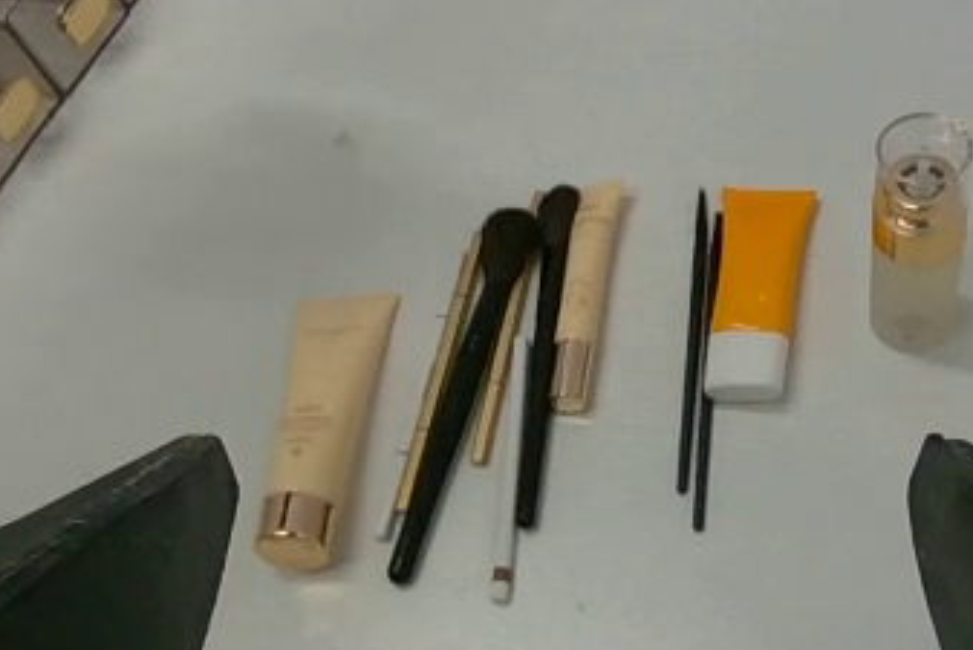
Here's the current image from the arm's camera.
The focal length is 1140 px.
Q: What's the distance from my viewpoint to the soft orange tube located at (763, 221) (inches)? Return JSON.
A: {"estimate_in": 21.1}
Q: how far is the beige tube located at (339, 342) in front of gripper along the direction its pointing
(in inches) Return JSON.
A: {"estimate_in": 10.1}
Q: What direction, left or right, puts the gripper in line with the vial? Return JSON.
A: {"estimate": "right"}
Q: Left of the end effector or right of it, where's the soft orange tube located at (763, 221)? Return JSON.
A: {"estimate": "right"}
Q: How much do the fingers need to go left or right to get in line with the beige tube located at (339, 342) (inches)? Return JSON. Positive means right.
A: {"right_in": -4.3}
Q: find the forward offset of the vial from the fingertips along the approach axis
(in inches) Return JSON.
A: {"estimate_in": 9.0}
